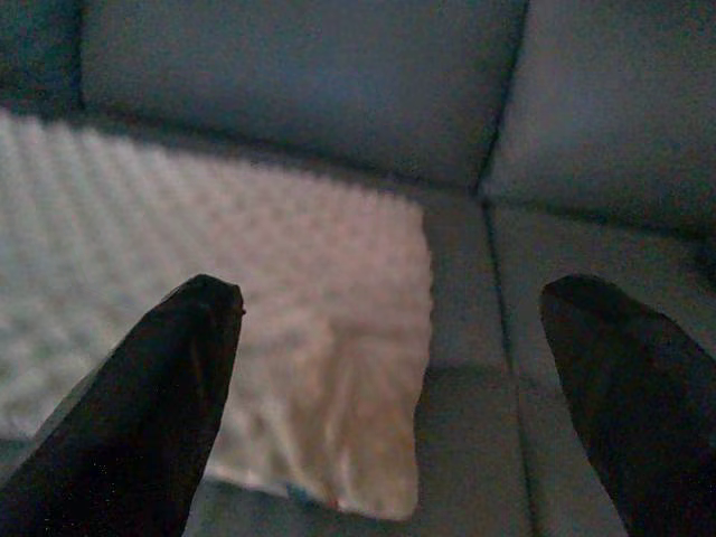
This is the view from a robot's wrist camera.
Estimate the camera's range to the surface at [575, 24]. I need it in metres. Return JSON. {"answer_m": 0.459}
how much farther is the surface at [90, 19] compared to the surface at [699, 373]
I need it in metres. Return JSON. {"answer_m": 0.449}
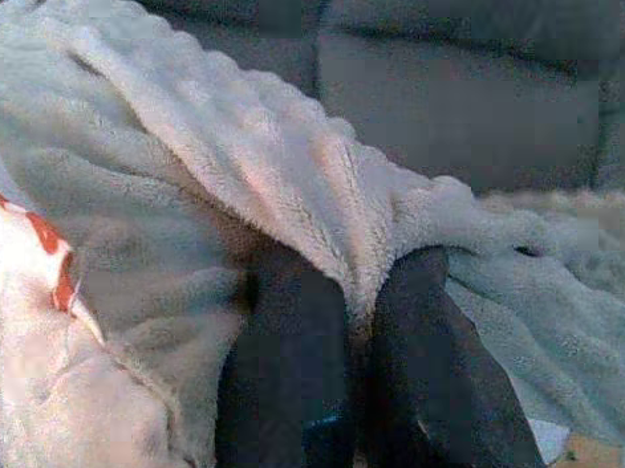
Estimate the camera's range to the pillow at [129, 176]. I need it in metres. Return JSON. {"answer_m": 0.101}
